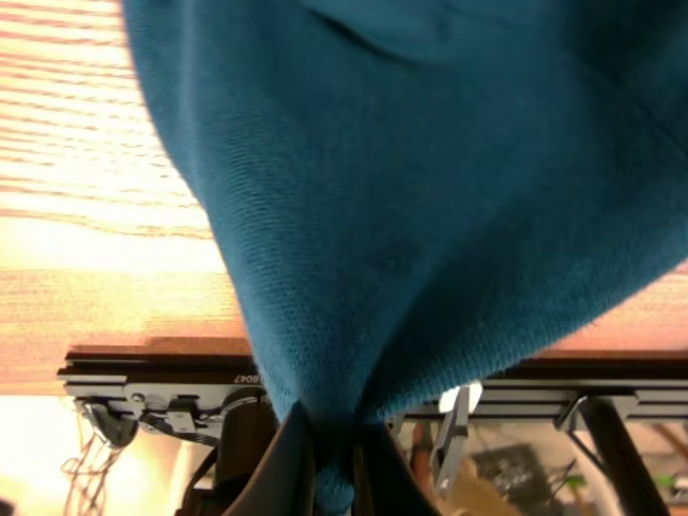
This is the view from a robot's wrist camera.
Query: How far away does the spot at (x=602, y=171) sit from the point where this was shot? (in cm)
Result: 19.5 centimetres.
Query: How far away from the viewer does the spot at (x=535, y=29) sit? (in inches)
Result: 7.7 inches or so.
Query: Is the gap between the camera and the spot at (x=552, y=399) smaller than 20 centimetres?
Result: no
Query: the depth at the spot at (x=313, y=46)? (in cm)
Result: Roughly 18.8 centimetres.
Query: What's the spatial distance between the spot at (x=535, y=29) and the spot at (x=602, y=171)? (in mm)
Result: Looks like 66 millimetres.
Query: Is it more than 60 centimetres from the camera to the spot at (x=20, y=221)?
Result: no
